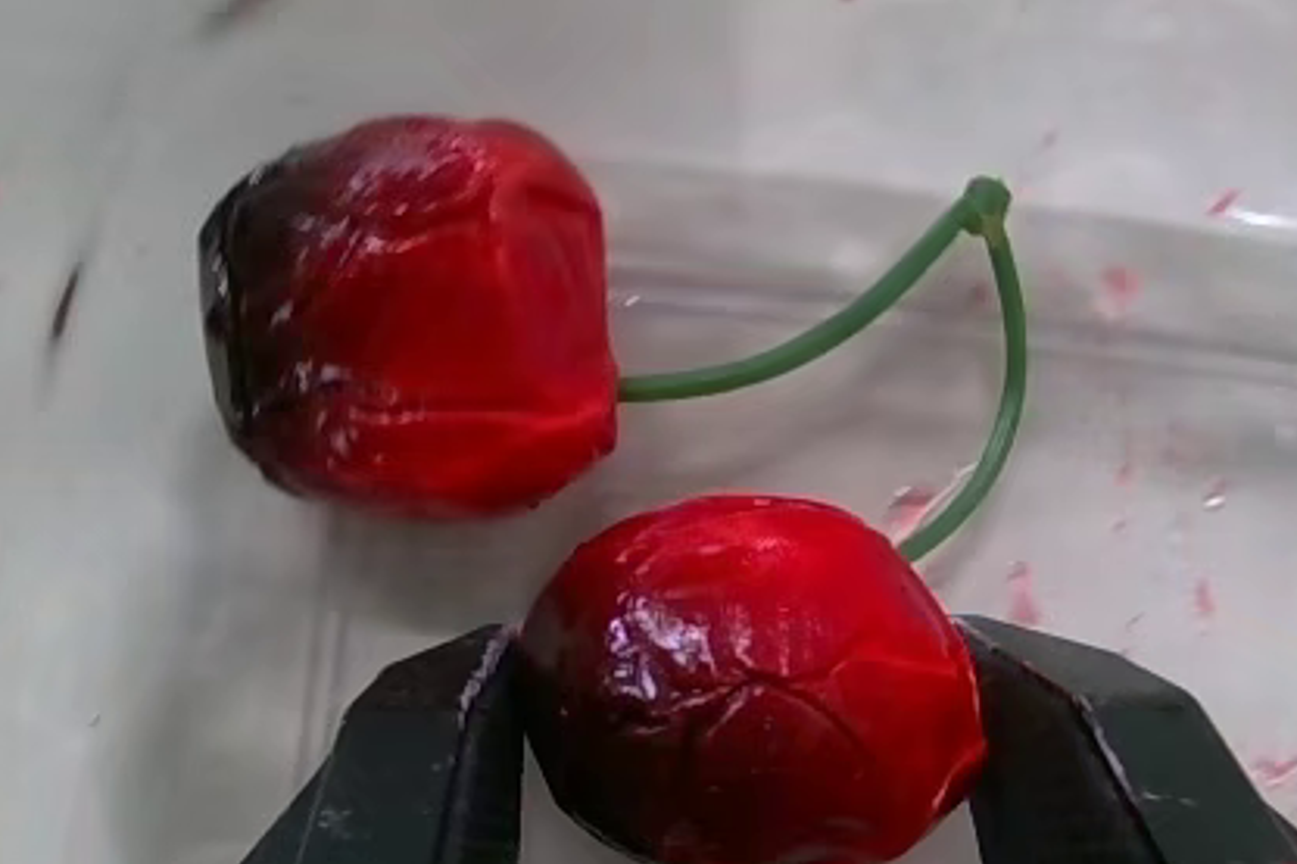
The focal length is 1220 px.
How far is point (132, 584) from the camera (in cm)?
10.1
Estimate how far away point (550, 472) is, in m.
0.092
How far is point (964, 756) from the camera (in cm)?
8.4
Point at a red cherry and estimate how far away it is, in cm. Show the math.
Position in the image: (746, 684)
Endpoints: (532, 734), (966, 647)
Span in the image = sqrt((966 - 532)^2 + (734 - 647)^2) = 443 px
Physical span: about 3.1 cm
Depth = focal length * physical span / span in the image = 1220 * 3.1 / 443 = 8.5 cm
